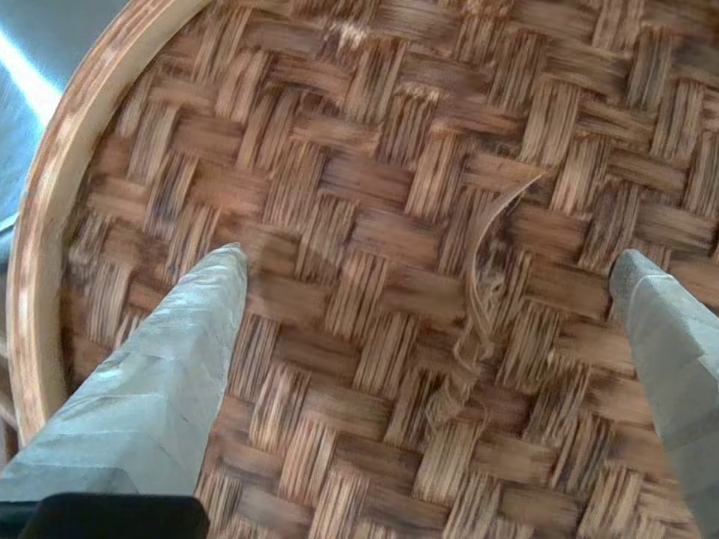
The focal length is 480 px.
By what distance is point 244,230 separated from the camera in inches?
6.00

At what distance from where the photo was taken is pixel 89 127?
15.2 centimetres

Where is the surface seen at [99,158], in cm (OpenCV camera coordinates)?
(-8.4, -3.6, 15.7)

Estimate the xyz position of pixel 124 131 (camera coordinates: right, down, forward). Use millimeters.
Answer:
(-75, -44, 156)

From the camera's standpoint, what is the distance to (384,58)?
0.145 m

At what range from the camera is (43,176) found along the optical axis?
0.152 metres

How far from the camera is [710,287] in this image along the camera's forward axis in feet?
0.446

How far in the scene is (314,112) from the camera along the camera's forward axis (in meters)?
0.148

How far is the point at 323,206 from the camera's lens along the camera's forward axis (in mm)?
149

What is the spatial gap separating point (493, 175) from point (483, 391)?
0.213ft

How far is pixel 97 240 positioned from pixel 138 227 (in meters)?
0.015

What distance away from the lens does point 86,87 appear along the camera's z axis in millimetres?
149

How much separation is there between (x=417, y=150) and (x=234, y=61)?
6.3cm
